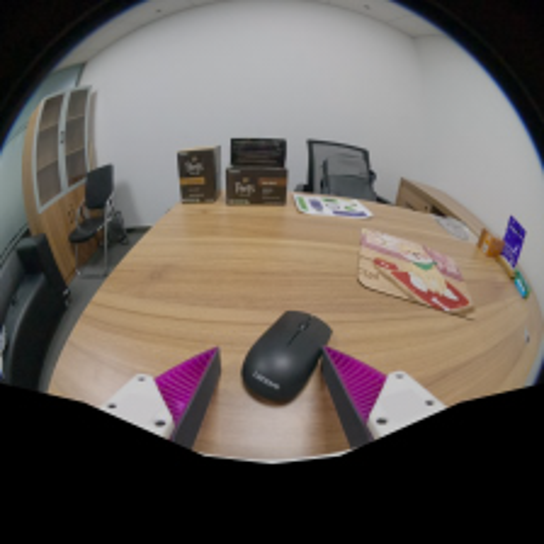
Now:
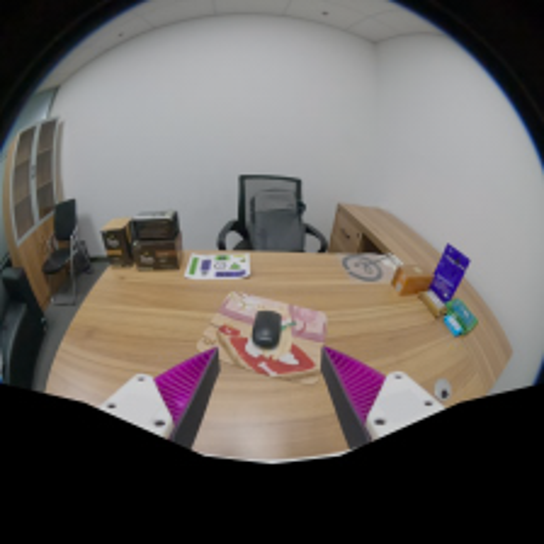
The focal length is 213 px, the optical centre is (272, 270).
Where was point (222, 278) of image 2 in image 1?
[342, 216]
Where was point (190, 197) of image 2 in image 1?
hidden
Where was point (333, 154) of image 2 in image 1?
[390, 131]
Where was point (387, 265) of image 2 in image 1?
[466, 231]
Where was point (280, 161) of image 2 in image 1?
[340, 133]
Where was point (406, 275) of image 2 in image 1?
[491, 237]
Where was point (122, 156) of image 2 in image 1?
[168, 121]
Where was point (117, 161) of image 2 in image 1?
[162, 126]
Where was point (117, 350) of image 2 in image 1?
[223, 293]
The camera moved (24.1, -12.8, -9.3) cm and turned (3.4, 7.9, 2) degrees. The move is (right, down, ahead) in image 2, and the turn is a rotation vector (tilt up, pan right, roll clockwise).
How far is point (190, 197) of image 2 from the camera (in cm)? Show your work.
In image 1: hidden, so can't triangulate
Depth: about 163.2 cm
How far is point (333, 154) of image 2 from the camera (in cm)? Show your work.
In image 1: (390, 131)
Lens distortion: too large to triangulate
Depth: about 156.3 cm
